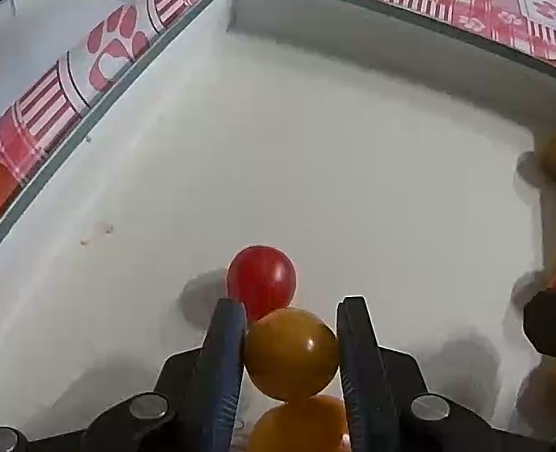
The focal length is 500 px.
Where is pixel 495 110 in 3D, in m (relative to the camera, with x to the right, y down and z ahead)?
(0.117, -0.060, 0.245)

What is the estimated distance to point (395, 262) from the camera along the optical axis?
0.183 metres

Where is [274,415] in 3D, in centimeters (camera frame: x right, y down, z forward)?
(-0.1, 4.6, 11.6)

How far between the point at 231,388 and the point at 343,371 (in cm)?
2.6

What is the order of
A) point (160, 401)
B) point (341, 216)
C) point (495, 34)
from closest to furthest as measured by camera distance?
point (160, 401) → point (341, 216) → point (495, 34)

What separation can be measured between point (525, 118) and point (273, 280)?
17.8cm

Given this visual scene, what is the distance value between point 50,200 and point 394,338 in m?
0.125

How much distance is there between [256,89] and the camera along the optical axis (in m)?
0.235

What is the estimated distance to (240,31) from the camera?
0.260 m

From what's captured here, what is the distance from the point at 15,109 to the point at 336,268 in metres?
0.133

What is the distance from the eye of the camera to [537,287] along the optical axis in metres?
0.181

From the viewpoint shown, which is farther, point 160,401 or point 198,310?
point 198,310

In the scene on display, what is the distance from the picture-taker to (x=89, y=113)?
166mm

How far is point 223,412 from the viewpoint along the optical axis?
8.7 cm

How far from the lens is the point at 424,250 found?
188mm

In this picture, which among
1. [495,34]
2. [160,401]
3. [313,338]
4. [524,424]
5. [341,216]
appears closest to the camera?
[160,401]

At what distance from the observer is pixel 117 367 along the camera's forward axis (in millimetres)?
148

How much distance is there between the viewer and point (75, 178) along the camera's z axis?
0.167 metres

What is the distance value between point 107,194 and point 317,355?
0.113 meters

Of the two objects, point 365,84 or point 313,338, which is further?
point 365,84

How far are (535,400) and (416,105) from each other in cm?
15.3

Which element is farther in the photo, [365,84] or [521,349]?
[365,84]

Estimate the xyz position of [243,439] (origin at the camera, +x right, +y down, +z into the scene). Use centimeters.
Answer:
(-1.0, 6.3, 13.8)
